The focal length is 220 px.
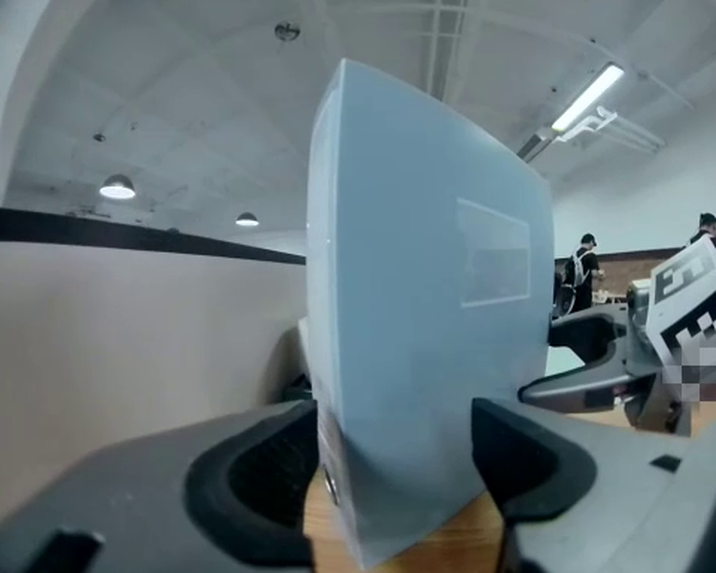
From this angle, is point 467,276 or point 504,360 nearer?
point 467,276

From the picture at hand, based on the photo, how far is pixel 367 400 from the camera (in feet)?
0.315

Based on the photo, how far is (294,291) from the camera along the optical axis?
1.092 feet

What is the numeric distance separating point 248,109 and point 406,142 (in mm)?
4258

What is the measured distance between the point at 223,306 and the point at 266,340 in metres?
0.082

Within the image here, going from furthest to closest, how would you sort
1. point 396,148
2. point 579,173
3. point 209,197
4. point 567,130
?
point 209,197 → point 579,173 → point 567,130 → point 396,148

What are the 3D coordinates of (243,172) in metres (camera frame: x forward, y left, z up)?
(4.786, 2.706, 2.627)

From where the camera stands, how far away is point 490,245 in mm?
132

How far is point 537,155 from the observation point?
2712 millimetres

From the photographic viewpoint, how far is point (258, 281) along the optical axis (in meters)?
0.250

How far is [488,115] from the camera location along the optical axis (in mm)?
2570

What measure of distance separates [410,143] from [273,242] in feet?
21.746

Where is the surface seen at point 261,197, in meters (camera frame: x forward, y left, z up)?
(5.778, 2.629, 2.374)

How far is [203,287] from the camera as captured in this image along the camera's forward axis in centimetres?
17.5

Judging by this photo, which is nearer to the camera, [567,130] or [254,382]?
[254,382]

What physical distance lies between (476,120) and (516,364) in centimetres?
409.7

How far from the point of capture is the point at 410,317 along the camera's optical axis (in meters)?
0.108

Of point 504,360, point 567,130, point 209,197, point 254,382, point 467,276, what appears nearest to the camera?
point 467,276

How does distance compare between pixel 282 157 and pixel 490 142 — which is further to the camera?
pixel 282 157

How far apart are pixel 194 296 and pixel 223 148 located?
517.3 centimetres

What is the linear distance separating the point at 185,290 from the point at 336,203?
141 mm

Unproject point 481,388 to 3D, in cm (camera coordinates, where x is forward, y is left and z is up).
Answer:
(13.5, -8.6, -7.3)

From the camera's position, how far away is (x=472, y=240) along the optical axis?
126 mm
